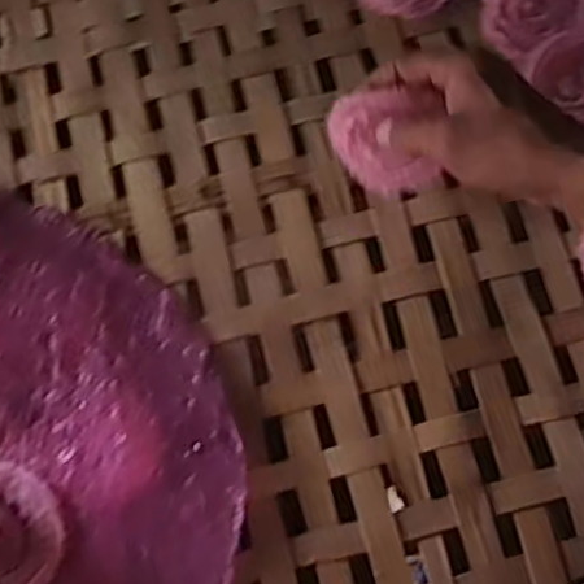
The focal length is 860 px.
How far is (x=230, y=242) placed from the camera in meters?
0.54

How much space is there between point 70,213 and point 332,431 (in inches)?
8.20

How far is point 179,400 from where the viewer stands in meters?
0.51

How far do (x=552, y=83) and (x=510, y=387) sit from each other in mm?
196

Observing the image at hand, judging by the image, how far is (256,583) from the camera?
0.50 metres

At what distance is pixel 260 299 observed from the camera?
1.743 ft

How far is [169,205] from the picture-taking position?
21.43 inches

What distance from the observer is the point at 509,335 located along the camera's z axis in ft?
1.71

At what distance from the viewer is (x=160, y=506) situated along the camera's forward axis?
499 millimetres

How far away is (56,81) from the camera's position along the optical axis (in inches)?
22.11

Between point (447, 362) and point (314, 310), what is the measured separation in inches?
3.36

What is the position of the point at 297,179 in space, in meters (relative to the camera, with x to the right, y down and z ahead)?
(0.004, -0.071, 0.543)

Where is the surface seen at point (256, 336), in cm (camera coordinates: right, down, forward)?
(-2.1, 2.6, 52.6)

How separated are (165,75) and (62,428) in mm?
227

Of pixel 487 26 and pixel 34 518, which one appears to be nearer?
pixel 34 518

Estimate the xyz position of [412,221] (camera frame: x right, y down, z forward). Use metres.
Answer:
(0.076, -0.044, 0.537)

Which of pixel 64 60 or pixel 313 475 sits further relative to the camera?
pixel 64 60

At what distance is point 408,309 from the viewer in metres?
0.53

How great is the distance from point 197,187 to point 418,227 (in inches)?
5.56

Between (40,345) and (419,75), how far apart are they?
0.26 meters
